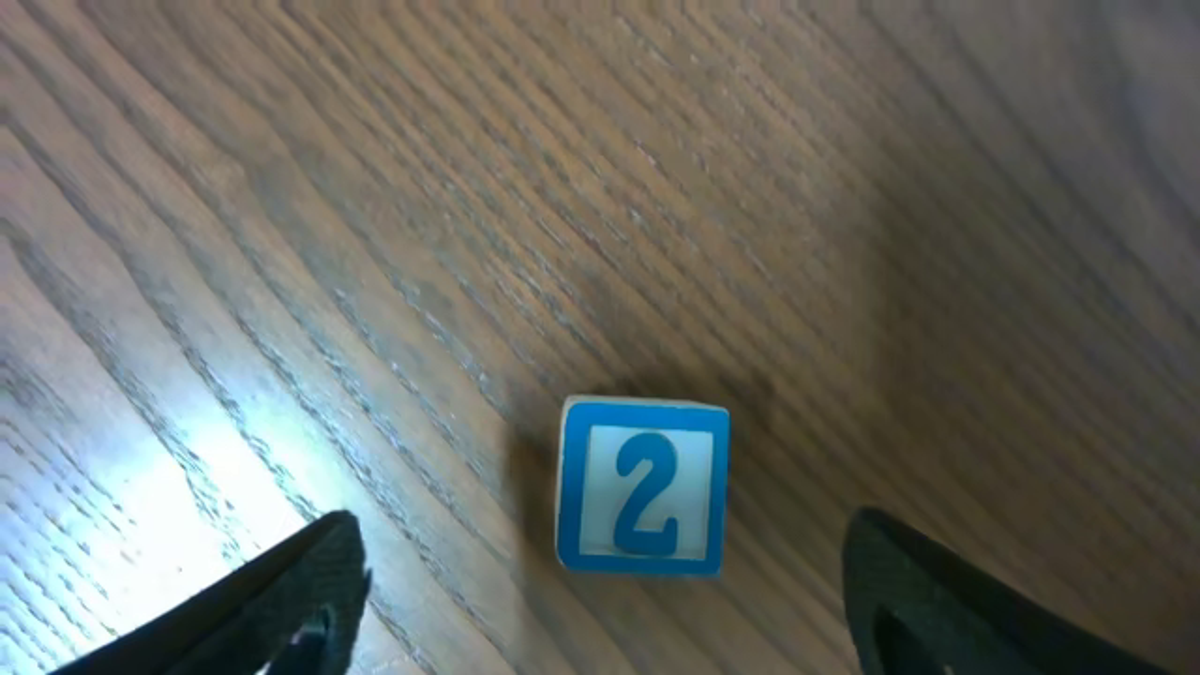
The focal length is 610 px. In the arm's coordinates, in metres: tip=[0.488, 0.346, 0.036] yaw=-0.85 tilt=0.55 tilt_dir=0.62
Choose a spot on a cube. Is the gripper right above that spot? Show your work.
Cube: pixel (644, 447)
Where the gripper would land: (589, 540)
Error right in the image ≈ 0.010 m
Error up in the image ≈ 0.017 m
Image right, in the arm's axes = (cos(yaw), sin(yaw)) = (cos(-0.85), sin(-0.85)) = (0.660, -0.751)
Image up, in the arm's axes = (-sin(yaw), cos(yaw)) = (0.751, 0.660)
Move = error right × image right + error up × image up = 0.010 × (0.660, -0.751) + 0.017 × (0.751, 0.660) = (0.019, 0.004) m
New position = tip + move = (0.488, 0.346) + (0.019, 0.004) = (0.507, 0.350) m
Length of the move = √(0.019² + 0.004²) = 0.019 m
Lined up (within 0.02 m)? 0.019 < 0.02, so yes
